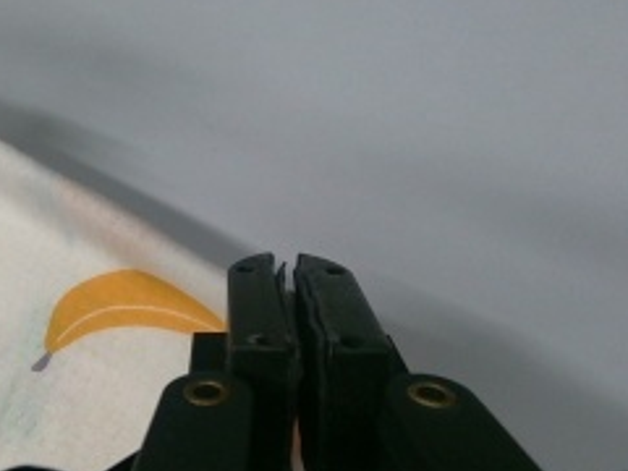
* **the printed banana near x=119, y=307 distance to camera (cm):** 12.7
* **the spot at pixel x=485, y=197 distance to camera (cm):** 15.8
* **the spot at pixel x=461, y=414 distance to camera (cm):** 6.6
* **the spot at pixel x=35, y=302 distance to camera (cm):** 13.6
